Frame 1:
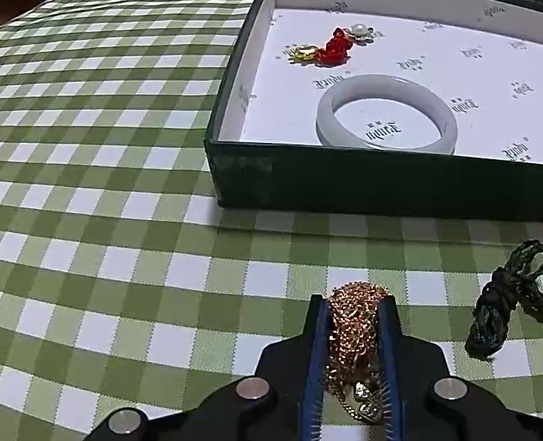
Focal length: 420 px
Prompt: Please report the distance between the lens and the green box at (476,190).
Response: Around 5.7 in.

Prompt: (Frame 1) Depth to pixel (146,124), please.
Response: Around 8.0 in.

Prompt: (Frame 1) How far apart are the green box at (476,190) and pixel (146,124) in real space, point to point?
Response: Around 6.2 in.

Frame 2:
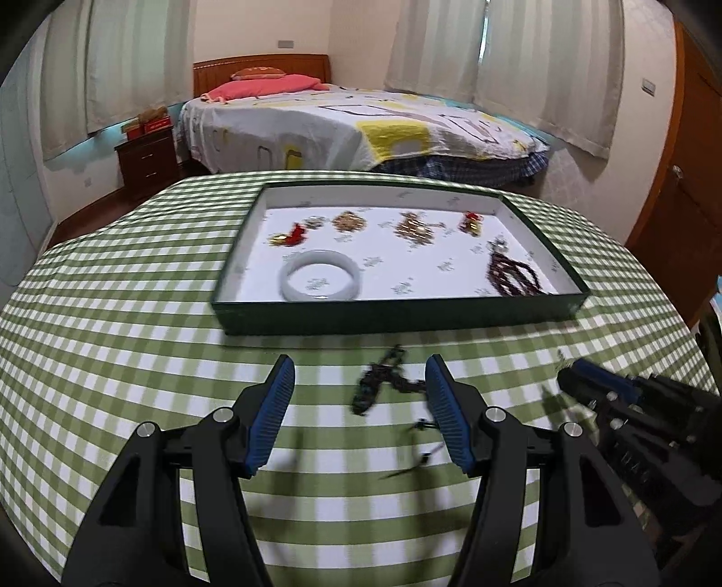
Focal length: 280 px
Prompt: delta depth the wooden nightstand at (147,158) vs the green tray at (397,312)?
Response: Around 45.4 in.

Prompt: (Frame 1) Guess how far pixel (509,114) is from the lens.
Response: Around 8.1 in.

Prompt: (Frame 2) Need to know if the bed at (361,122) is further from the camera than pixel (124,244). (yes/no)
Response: Yes.

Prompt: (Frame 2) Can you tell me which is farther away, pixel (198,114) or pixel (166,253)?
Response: Pixel (198,114).

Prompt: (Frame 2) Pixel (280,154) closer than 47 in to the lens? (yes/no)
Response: Yes.

